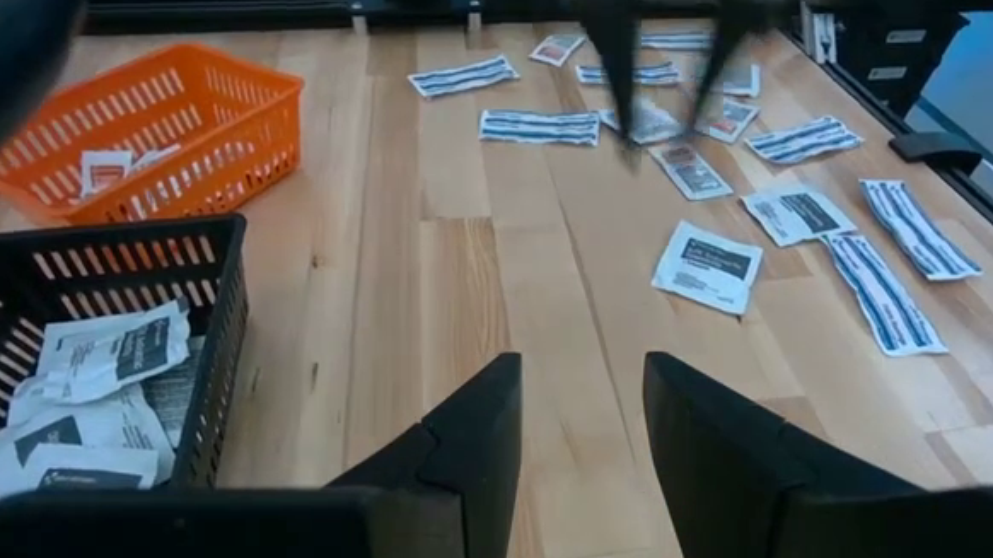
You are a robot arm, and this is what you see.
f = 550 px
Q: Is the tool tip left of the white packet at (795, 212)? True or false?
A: True
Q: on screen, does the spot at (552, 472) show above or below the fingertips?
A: In the 2D image, the spot at (552, 472) is below the fingertips.
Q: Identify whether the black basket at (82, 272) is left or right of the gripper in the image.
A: It's left for the black basket at (82, 272).
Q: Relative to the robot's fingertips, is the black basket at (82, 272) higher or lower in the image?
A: In the image, the black basket at (82, 272) appears higher than the robot's fingertips.
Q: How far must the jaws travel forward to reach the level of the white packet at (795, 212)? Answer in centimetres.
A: 25.4 cm.
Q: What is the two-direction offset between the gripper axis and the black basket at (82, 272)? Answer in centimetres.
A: Move 22.1 cm left and 2.6 cm down.
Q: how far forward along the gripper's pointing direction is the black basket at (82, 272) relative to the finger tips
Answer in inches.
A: 5.6 in along the approach axis.
